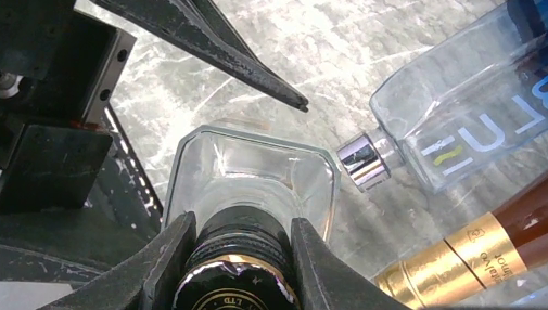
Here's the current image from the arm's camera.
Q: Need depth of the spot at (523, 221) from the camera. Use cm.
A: Around 20.1 cm.
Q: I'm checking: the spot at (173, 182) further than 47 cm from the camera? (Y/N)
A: N.
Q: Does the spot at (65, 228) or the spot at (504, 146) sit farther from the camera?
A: The spot at (504, 146).
